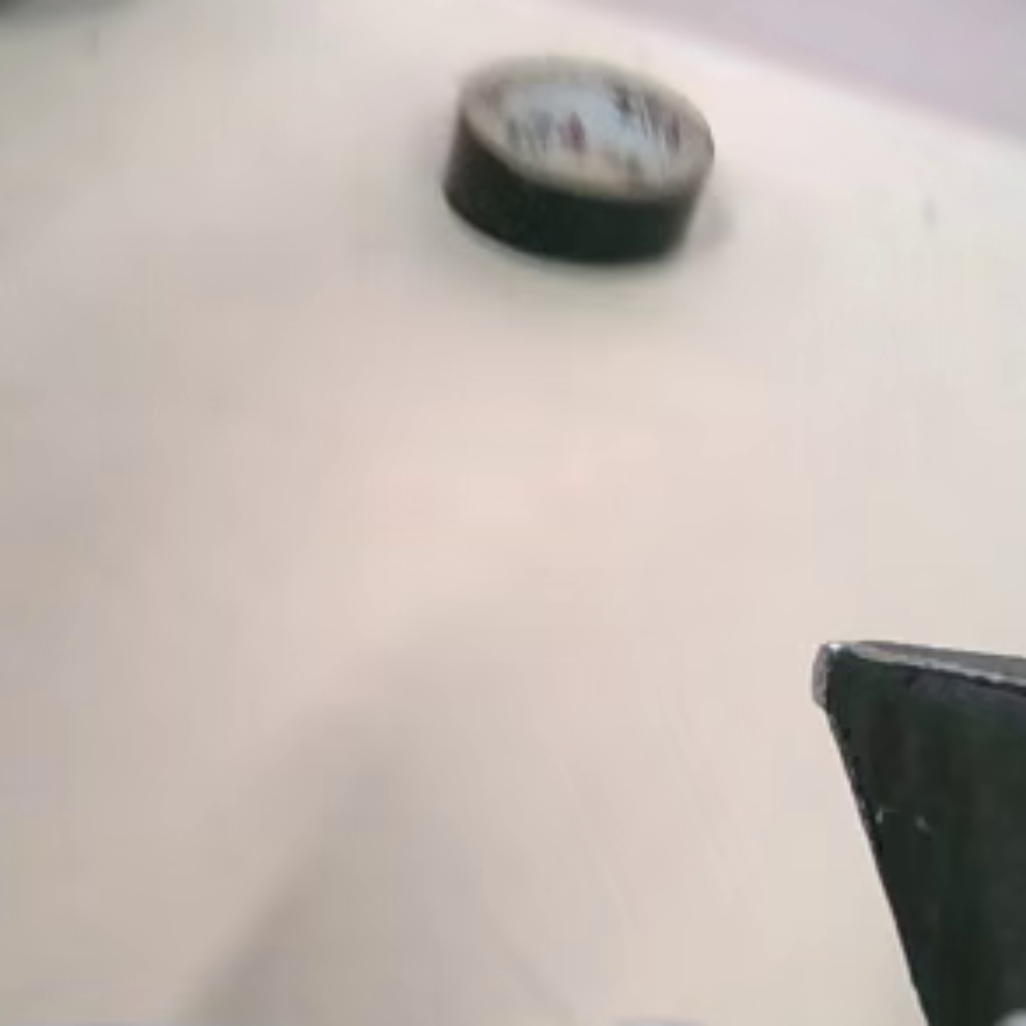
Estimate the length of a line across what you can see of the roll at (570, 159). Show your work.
Actual size: about 4.9 cm
Edges: (454, 138), (705, 185)
Size in pixels = sqrt((705 - 454)^2 + (185 - 138)^2) = 255 px
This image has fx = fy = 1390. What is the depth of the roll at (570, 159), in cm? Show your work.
Depth = focal length * actual size / size in pixels = 1390 * 4.9 / 255 = 26.7 cm
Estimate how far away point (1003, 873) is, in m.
0.08
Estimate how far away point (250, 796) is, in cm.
16.1
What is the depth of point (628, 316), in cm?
25.0
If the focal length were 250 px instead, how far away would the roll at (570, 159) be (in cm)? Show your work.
Depth = focal length * actual size / size in pixels = 250 * 4.9 / 255 = 4.8 cm
